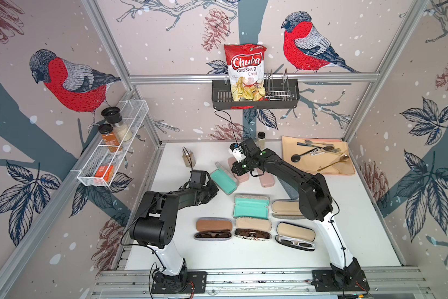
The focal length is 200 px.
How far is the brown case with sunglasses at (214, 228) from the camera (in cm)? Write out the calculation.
True size: about 17.3 cm
Opposite edges: (194, 228), (233, 228)
Size in pixels = 233 - 194 = 39 px
Depth = focal length * true size / size in pixels = 200 * 17.3 / 39 = 88.7 cm
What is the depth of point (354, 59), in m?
0.915
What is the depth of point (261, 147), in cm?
118.1
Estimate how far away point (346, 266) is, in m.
0.640
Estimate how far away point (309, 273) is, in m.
0.783
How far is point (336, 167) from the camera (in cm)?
109.7
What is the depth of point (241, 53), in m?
0.829
